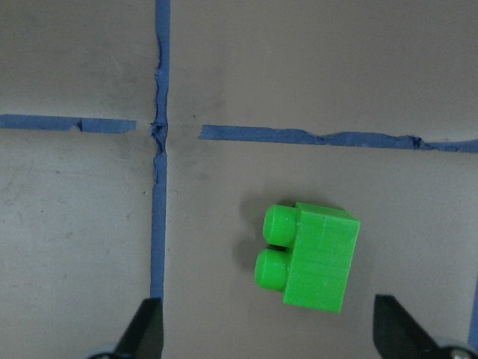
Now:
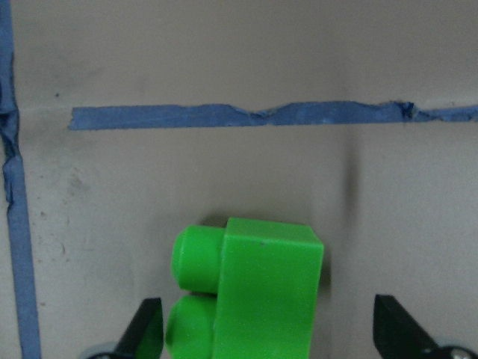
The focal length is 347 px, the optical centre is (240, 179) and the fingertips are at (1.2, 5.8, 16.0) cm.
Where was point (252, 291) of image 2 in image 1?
[314, 247]
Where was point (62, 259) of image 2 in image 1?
[184, 221]
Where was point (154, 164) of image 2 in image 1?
[251, 164]
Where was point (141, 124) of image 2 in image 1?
[245, 138]
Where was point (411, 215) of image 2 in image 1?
[414, 209]
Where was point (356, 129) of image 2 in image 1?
[383, 151]
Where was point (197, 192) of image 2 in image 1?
[277, 184]
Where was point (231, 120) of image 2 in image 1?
[303, 140]
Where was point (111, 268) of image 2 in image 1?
[216, 229]
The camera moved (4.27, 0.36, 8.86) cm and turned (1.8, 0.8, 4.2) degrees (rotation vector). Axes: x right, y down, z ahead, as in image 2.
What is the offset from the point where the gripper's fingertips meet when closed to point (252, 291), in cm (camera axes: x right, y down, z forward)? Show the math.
Match in image 1: (314, 247)
Lens distortion: small
Without the rotation = (314, 247) rotated by (-1.8, -0.8, -4.2) degrees = (315, 253)
Parallax in x = 315 - 252 = 63 px
Pixels from centre = 315 - 240 = 75 px
Depth = (focal length * move right - pixels from centre * move ahead) / parallax = (347 * 4.27 - 75 * 8.86) / 63 = (1481.69 - 664.5) / 63 = 817.19 / 63 = 13.0 cm
Right of the camera = (x - centre x) * depth / focal length = (252 - 240) * 13.0 / 347 = 0.4 cm
Down from the camera = (y - centre y) * depth / focal length = (291 - 179) * 13.0 / 347 = 4.2 cm
From the fingertips = (right, down, depth) - fingertips = (0.4, 4.2, 13.0) - (1.2, 5.8, 16.0) = (-0.8, -1.6, -3.0) cm
If I closed now, would that point be between the fingertips? no
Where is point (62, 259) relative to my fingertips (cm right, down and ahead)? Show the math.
Match in image 1: (184, 221)
Lens distortion: small
Without the rotation = (184, 221) rotated by (-1.8, -0.8, -4.2) degrees = (182, 236)
Parallax in x = 182 - 62 = 120 px
Pixels from centre = 182 - 240 = -58 px
Depth = (focal length * move right - pixels from centre * move ahead) / parallax = (347 * 4.27 - (-58) * 8.86) / 120 = (1481.69 - (-513.88)) / 120 = 1995.57 / 120 = 16.6 cm
Right of the camera = (x - centre x) * depth / focal length = (62 - 240) * 16.6 / 347 = -8.5 cm
Down from the camera = (y - centre y) * depth / focal length = (259 - 179) * 16.6 / 347 = 3.8 cm
From the fingertips = (right, down, depth) - fingertips = (-8.5, 3.8, 16.6) - (1.2, 5.8, 16.0) = (-9.7, -2.0, 0.6) cm
If I closed now, would that point be between the fingertips? no
